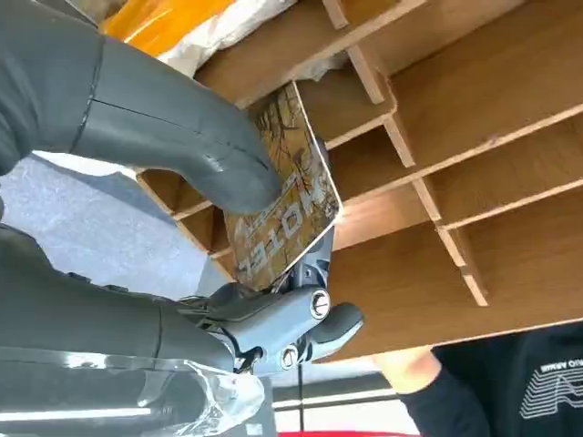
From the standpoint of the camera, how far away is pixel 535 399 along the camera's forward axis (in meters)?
0.686

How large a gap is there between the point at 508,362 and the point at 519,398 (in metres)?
0.059

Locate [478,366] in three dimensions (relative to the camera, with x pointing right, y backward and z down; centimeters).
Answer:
(34.7, -74.0, 27.5)

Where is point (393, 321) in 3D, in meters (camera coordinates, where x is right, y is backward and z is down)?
(0.056, -0.217, 0.057)

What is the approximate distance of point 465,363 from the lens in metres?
0.757

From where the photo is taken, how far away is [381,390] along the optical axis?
5533mm

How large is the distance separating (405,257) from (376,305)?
0.107 feet

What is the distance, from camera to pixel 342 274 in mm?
248

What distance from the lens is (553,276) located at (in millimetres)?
185

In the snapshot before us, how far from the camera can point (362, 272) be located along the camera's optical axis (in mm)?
242

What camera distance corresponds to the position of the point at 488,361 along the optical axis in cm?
73.1

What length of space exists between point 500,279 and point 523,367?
63.7cm

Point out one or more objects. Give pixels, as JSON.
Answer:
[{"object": "brown wooden divided tray", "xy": [482, 155]}, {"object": "glossy brown-and-gold printed card", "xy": [285, 195]}]

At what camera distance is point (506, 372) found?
707 millimetres

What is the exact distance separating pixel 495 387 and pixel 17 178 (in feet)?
5.839
